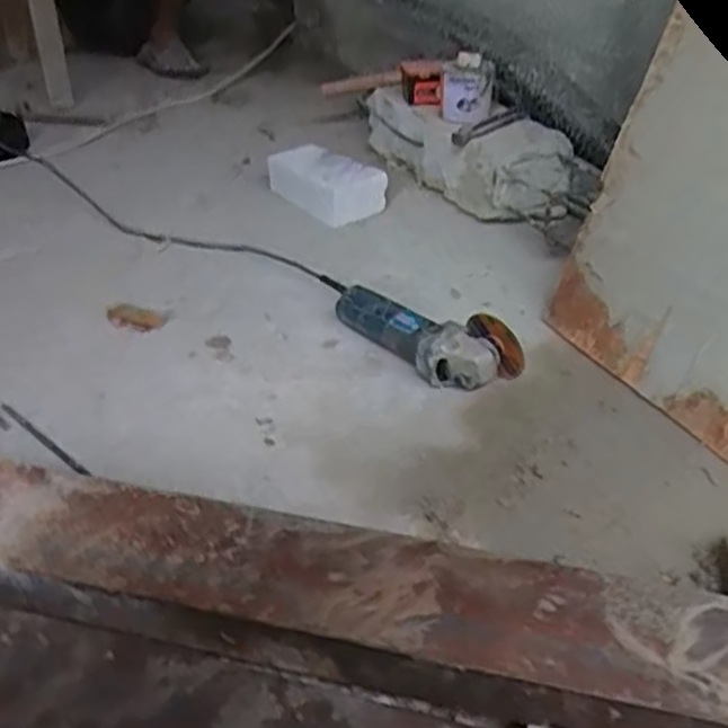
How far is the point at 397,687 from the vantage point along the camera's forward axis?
60.7 centimetres

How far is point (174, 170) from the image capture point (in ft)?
4.90

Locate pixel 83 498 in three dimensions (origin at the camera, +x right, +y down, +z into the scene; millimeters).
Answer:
(-255, 123, 707)

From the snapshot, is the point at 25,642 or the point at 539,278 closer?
the point at 25,642

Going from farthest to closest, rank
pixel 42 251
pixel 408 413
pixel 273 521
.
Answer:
1. pixel 42 251
2. pixel 408 413
3. pixel 273 521

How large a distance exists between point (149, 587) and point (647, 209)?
71.3 cm

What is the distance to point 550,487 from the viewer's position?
86.1cm

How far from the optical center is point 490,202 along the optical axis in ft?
4.23

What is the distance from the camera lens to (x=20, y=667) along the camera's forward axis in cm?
51.6

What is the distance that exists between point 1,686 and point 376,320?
2.101 ft

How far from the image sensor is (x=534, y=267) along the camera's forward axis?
122.6cm

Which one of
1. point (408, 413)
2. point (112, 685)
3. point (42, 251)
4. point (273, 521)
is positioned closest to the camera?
point (112, 685)

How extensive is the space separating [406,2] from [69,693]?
1.39 m

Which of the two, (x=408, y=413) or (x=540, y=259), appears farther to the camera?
(x=540, y=259)

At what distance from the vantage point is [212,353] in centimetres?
105.0

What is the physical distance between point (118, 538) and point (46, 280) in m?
0.60

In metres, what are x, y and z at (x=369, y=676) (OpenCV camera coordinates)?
(0.004, 0.245, 0.608)

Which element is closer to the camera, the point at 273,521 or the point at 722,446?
the point at 273,521

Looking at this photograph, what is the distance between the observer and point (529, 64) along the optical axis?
4.207ft

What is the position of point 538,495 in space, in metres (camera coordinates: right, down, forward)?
(0.190, 0.143, 0.848)

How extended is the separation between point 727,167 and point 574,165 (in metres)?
0.43

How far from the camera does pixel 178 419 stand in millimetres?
924

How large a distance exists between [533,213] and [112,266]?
26.81 inches
